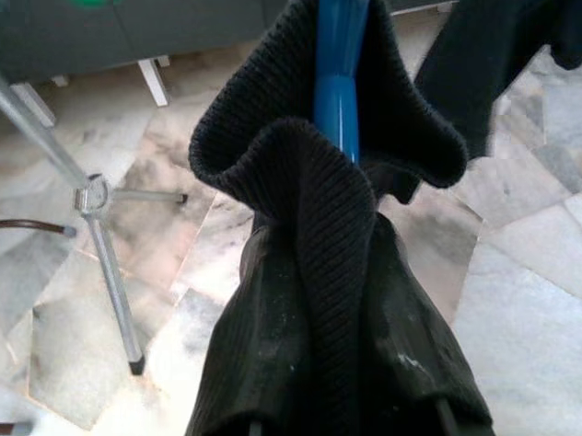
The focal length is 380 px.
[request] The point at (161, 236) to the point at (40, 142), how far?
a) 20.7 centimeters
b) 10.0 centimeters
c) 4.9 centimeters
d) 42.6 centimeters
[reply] d
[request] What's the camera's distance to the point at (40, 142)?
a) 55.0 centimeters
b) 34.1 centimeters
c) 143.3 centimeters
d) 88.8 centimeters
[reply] a
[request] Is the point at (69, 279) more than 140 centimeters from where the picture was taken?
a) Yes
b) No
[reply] b
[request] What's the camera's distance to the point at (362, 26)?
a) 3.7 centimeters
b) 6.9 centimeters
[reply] b
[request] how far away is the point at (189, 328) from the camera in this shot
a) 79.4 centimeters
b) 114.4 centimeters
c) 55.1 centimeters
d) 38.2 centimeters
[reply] a
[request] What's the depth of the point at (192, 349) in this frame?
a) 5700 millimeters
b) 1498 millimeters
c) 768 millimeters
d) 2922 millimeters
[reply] c
